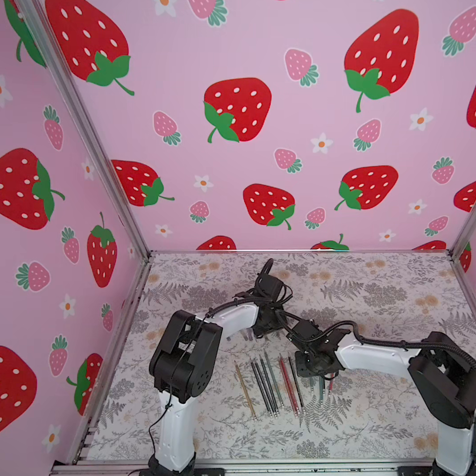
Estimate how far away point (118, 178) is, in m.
1.031
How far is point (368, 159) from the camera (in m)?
0.995
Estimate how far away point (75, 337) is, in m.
0.842
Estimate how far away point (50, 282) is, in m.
0.774
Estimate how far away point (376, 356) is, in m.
0.584
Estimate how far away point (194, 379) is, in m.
0.535
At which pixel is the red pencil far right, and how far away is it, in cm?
(293, 398), 88.7 cm
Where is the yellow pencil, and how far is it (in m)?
(239, 371), 0.941 m
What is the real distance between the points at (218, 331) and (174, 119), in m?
0.666
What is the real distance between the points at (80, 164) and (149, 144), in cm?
19.4
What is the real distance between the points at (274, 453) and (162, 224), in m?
0.848
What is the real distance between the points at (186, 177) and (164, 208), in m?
0.146
